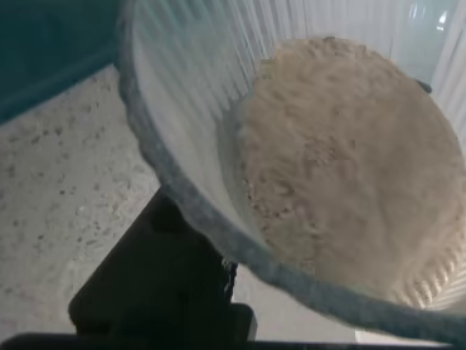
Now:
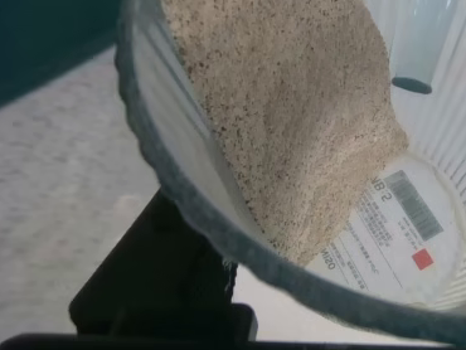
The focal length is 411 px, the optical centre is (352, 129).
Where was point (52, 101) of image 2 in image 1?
[127, 161]
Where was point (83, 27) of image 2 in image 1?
[63, 60]
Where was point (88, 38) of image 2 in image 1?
[66, 69]
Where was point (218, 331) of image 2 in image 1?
on the gripper
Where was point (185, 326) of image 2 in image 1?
on the gripper
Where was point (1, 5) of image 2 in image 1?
out of view
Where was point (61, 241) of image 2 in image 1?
hidden
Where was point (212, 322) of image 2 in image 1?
on the gripper
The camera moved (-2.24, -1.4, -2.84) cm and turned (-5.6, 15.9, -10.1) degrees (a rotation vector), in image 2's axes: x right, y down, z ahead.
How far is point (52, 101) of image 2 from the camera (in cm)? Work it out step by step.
Same point in image 1: (127, 161)
Lens distortion: small
Corrected for the turn = (127, 161) rotated by (5.6, -15.9, 10.1) degrees = (-52, 62)
Parallax in x = -52 − 52 = -104 px
Pixels from centre = -52 − 352 = -404 px
Depth = (focal length × move right − pixels from centre × move ahead) ÷ parallax = (411 × (-2.24) − (-404) × (-2.84)) ÷ (-104) = (-920.64 − 1147.36) ÷ (-104) = -2068 ÷ (-104) = 19.9 cm
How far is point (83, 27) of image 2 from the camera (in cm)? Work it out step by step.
Same point in image 1: (63, 60)
Lens distortion: small
Corrected for the turn = (63, 60) rotated by (5.6, -15.9, 10.1) degrees = (-141, -89)
Parallax in x = -141 − 83 = -224 px
Pixels from centre = -141 − 352 = -493 px
Depth = (focal length × move right − pixels from centre × move ahead) ÷ parallax = (411 × (-2.24) − (-493) × (-2.84)) ÷ (-224) = (-920.64 − 1400.12) ÷ (-224) = -2320.76 ÷ (-224) = 10.4 cm
